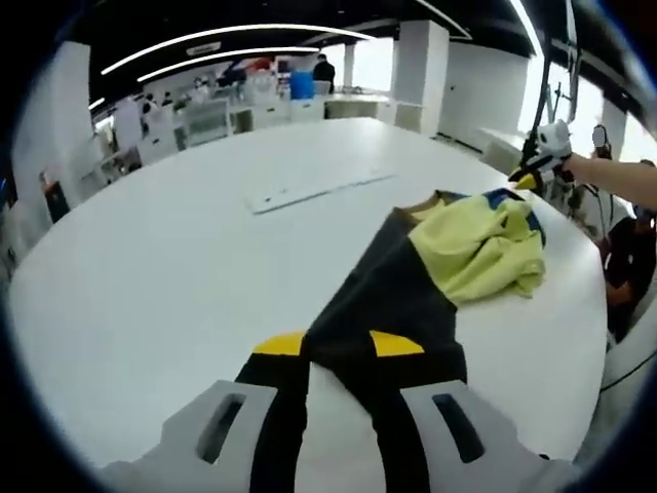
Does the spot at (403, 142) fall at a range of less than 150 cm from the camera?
Yes
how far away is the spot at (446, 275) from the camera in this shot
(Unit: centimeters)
20.5 cm
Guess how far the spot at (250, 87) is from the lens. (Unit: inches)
62.7 in
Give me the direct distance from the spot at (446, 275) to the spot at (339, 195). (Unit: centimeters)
21.6 cm
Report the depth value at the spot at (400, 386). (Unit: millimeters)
60 mm
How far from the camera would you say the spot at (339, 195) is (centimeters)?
35.4 cm
